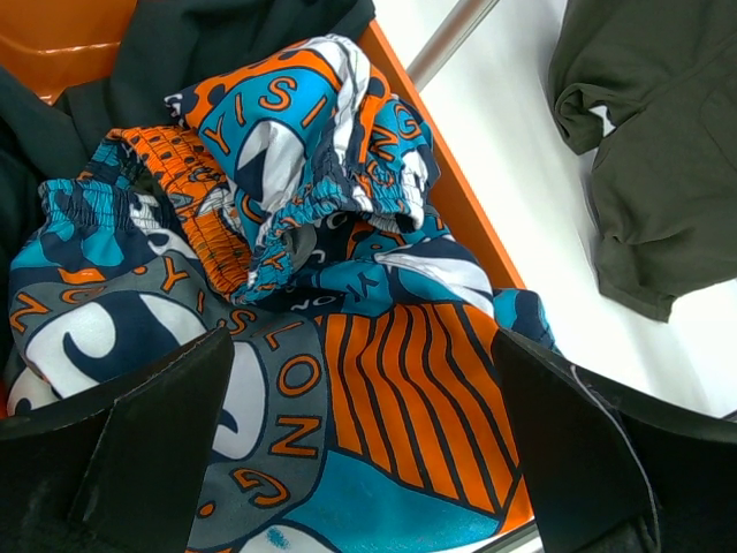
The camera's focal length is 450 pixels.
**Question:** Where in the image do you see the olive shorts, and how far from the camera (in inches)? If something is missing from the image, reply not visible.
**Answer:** (656, 151), 19.8 inches

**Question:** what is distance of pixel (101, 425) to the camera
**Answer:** The estimated depth of pixel (101, 425) from the camera is 3.0 inches.

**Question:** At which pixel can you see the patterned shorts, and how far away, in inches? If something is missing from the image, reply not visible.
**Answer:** (346, 380), 7.4 inches

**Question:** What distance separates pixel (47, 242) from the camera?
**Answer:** The range from the camera to pixel (47, 242) is 8.5 inches.

